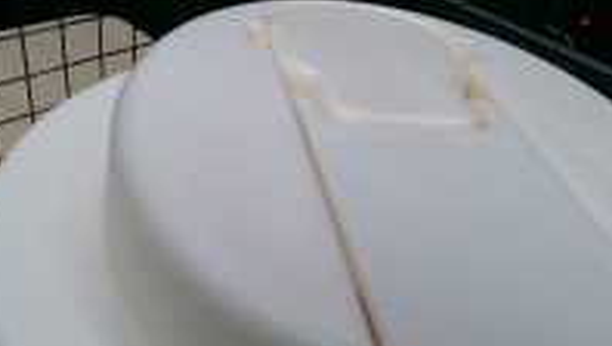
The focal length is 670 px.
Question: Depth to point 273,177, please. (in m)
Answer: About 0.062 meters.

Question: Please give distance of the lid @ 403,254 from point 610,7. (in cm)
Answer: Approximately 173.9 centimeters.

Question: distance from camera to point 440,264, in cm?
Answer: 5.8 centimeters or so.

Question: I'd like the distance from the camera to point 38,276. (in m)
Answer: Approximately 0.060 meters.

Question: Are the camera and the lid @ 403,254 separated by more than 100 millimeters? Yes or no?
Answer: No.

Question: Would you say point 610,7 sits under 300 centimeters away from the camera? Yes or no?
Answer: Yes.

